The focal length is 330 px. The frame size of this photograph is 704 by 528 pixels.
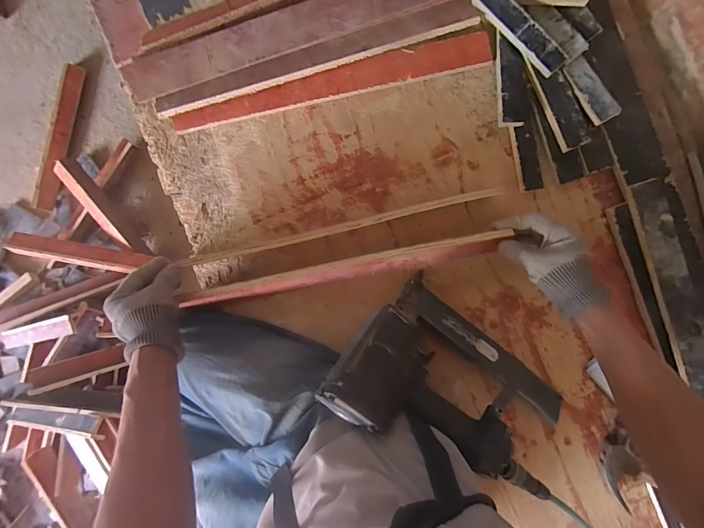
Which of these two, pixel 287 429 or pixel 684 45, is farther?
pixel 684 45

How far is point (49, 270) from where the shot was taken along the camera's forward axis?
1154mm

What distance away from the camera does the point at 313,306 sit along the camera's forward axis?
1.762 feet

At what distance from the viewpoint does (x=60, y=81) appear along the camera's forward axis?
112.6 cm

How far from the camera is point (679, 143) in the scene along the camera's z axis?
51.5 centimetres

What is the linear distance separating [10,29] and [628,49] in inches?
69.56

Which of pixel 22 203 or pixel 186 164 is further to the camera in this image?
pixel 22 203

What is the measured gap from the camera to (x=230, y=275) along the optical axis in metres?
0.544

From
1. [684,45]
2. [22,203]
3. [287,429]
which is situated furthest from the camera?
[22,203]

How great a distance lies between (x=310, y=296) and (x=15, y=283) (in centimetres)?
123.3

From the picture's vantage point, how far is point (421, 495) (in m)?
0.335

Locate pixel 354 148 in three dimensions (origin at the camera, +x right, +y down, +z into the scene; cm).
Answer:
(0.5, -18.5, 52.7)

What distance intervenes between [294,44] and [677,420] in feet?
2.060

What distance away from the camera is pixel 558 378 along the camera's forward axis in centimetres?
53.8

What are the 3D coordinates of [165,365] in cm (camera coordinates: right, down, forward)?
(-21.9, 11.9, 38.8)

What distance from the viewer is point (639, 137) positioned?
0.502 m

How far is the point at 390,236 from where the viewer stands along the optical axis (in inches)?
21.08

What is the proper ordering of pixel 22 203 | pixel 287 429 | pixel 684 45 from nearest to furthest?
pixel 287 429 < pixel 684 45 < pixel 22 203

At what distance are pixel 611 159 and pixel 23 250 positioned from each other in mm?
1587

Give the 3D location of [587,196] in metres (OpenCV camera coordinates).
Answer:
(0.376, -0.107, 0.526)

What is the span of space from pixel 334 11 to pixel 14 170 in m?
1.350

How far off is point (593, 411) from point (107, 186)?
144.4cm
